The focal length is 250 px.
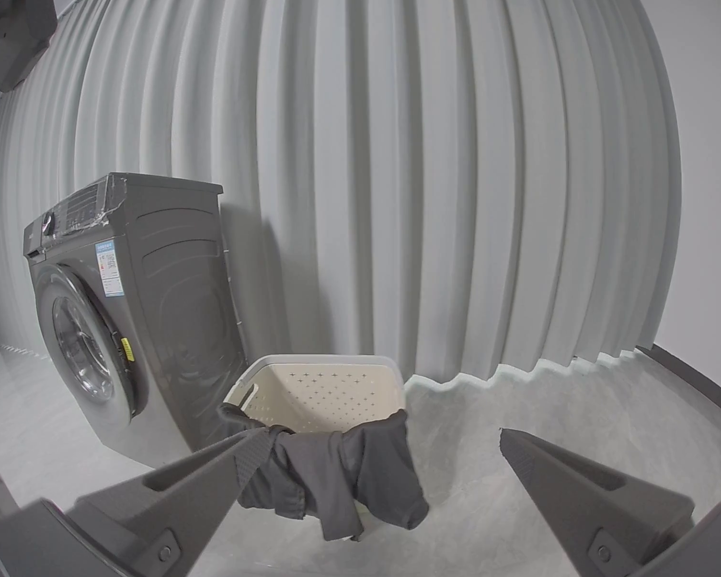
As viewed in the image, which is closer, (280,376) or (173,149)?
(280,376)

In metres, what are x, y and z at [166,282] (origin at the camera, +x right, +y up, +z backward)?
(-0.459, 0.021, -0.511)

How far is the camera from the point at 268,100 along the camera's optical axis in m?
0.78

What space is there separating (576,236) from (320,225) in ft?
3.61

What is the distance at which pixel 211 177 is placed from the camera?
0.89m

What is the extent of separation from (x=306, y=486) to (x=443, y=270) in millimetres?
804

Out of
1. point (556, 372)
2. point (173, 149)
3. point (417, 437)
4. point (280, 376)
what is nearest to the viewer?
point (280, 376)

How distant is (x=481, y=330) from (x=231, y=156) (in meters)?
1.20

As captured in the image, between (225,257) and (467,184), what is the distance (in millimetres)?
874

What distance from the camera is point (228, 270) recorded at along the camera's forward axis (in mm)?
788

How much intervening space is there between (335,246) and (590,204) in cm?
110.5

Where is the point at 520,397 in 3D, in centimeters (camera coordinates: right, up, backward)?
(67.9, -46.0, -87.9)

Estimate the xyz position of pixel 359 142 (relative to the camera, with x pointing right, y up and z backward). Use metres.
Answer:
(-0.011, 0.512, -0.808)

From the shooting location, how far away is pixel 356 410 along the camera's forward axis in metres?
0.69

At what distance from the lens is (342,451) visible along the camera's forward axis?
398 mm

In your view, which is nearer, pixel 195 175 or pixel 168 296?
pixel 168 296

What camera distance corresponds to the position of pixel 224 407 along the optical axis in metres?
0.45

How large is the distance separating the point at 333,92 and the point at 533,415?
4.674ft

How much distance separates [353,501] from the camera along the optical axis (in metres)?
0.39

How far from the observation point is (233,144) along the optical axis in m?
0.80

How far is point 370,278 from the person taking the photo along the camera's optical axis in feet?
3.19

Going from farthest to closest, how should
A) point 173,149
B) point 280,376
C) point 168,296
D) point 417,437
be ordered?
1. point 173,149
2. point 417,437
3. point 280,376
4. point 168,296
